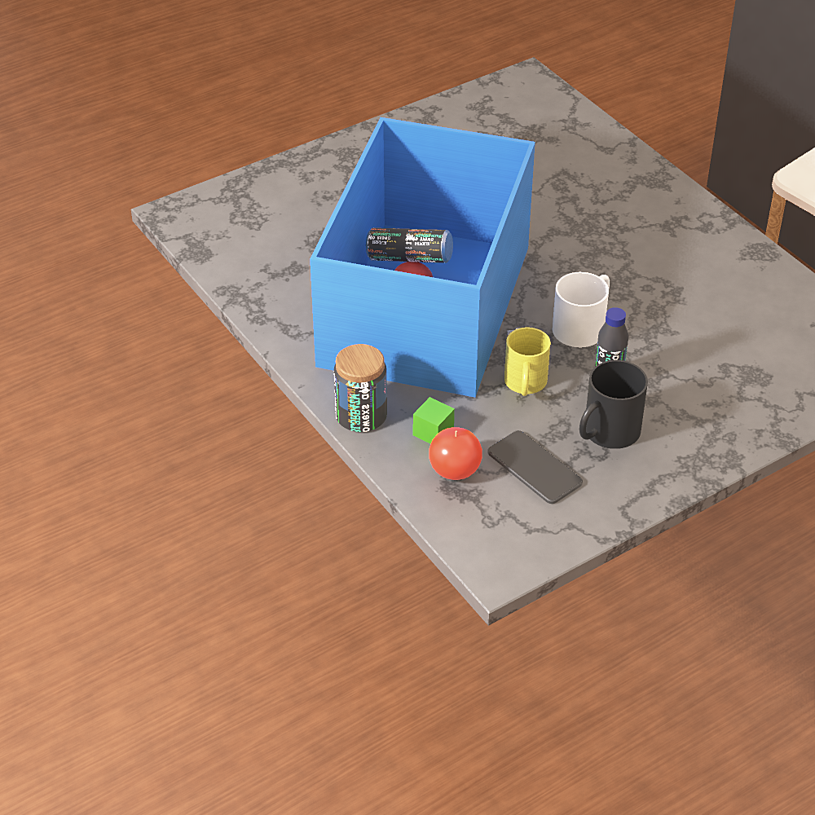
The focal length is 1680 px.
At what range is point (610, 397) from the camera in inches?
97.07

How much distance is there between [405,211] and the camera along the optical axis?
288.2 cm

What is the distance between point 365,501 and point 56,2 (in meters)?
2.141

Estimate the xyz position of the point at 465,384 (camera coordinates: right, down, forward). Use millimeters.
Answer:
(90, -36, 2599)

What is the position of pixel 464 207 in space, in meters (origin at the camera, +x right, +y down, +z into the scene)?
(0.097, -0.337, 2.842)

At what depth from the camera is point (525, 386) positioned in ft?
8.391

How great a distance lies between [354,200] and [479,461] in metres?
0.496

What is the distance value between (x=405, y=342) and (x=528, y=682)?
2.784 ft

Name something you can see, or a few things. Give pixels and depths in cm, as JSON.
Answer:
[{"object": "mug", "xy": [580, 308], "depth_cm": 263.8}]

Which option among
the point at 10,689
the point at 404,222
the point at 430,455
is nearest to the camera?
the point at 430,455

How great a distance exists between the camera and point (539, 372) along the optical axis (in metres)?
2.593

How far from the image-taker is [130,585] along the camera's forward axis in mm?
3283

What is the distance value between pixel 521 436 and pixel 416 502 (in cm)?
20.3

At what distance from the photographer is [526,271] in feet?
9.284

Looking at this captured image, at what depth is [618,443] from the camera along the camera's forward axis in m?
2.526

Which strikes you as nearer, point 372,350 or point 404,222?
point 372,350

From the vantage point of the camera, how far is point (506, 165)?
9.049 ft

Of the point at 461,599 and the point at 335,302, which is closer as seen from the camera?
the point at 335,302
